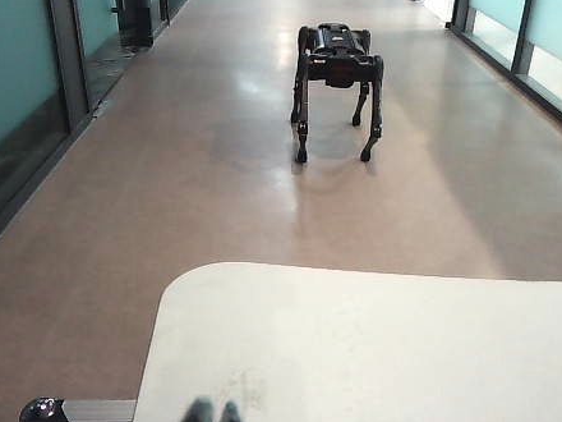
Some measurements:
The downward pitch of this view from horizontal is 29 deg.
